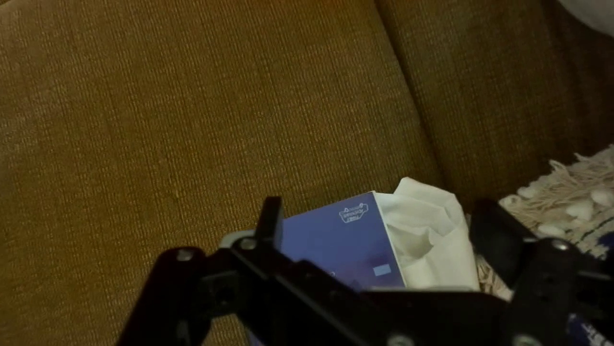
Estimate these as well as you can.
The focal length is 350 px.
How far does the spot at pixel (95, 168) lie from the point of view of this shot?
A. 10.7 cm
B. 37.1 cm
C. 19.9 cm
B

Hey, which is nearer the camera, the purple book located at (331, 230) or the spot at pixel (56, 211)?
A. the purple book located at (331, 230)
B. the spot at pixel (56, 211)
A

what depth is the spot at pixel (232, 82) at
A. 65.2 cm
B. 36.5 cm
B

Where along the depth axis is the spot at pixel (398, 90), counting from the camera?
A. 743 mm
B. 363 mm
B

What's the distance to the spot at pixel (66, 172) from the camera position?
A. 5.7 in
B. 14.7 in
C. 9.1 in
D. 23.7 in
B

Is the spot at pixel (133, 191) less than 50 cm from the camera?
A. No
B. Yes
B

